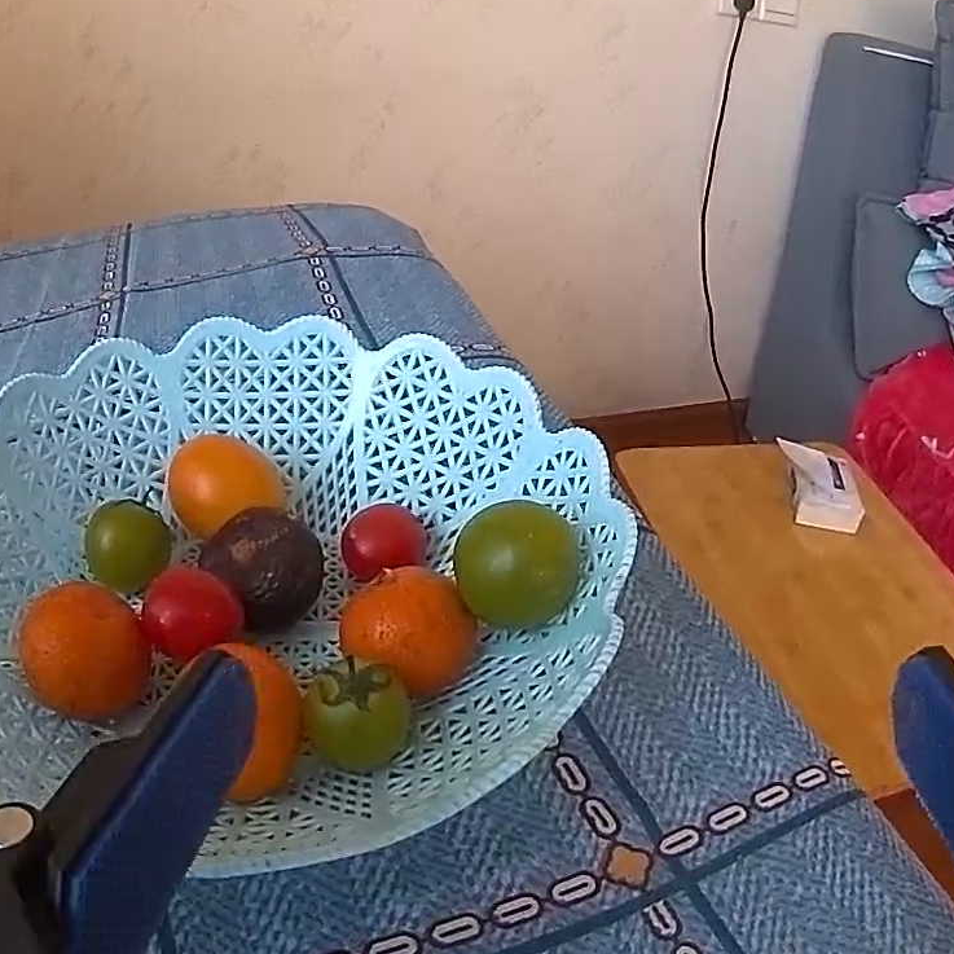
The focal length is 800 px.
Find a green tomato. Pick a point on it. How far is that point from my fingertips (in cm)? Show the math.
Where the fingertips would meet: at (574, 656), depth: about 12.9 cm
Green tomato: at (514, 554), depth: about 20.1 cm
Ahead = object depth - fingertip depth = 20.1 - 12.9 = 7.2 cm
Right of the fingertips: about -1.5 cm
Down from the fingertips: about -0.7 cm
Total distance = sqrt(ahead^2 + right^2 + down^2) = sqrt(7.2^2 + (-1.5)^2 + (-0.7)^2) = 7.4 cm
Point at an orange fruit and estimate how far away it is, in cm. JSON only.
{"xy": [83, 653], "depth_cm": 17.2}
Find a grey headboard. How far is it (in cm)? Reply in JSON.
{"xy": [896, 115], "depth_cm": 129.9}
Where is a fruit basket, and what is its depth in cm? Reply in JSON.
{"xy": [356, 425], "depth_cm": 28.4}
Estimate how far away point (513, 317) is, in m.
1.369
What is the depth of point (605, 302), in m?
1.427
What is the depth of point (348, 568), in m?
0.242
